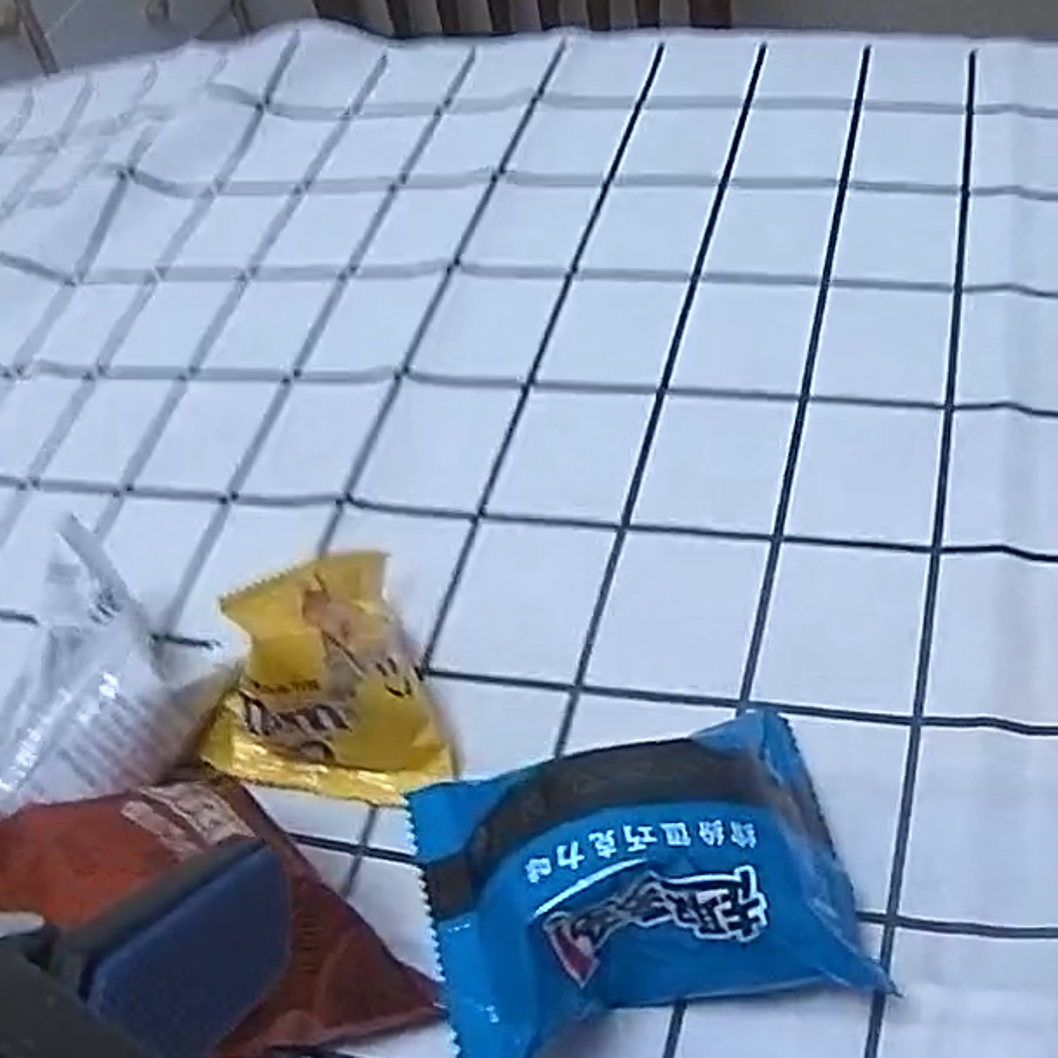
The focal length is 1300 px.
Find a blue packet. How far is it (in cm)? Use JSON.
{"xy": [676, 867], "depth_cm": 21.7}
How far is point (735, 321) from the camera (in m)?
0.359
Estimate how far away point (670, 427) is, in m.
0.335
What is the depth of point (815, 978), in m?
0.226
